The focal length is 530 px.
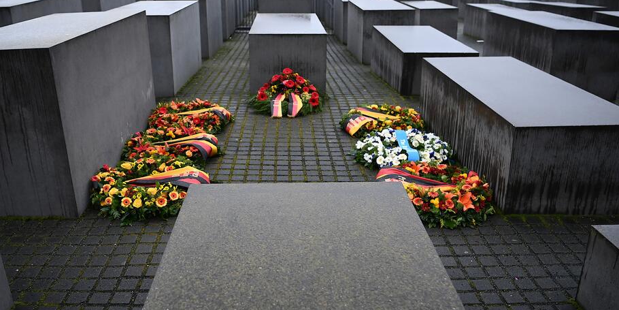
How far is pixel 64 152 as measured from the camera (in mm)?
5293

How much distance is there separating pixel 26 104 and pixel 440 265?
4.30 meters

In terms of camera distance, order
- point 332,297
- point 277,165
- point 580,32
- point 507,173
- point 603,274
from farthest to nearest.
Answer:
point 580,32
point 277,165
point 507,173
point 603,274
point 332,297

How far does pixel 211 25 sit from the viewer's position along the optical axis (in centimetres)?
1486

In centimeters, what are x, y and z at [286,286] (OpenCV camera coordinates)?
(-12, 64, 258)

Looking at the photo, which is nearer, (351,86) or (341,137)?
(341,137)

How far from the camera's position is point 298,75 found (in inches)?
394

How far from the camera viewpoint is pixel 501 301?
4.24m

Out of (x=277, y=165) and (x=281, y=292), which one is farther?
(x=277, y=165)

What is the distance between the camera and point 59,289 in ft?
14.1

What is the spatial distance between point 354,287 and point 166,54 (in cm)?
856

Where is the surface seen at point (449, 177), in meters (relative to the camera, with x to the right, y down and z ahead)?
(1.66, 0.27, 6.33)

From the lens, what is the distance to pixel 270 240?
9.79 feet

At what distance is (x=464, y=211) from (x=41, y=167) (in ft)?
14.4

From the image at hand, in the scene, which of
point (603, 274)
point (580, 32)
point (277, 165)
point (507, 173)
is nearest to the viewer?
point (603, 274)

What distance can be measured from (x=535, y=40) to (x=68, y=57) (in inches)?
366

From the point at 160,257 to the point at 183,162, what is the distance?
2.03 meters

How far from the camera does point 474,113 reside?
21.2 ft

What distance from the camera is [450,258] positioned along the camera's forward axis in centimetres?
484

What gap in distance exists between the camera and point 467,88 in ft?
22.5

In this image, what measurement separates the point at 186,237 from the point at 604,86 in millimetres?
9959

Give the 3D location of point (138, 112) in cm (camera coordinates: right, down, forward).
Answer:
(-257, -64, 787)
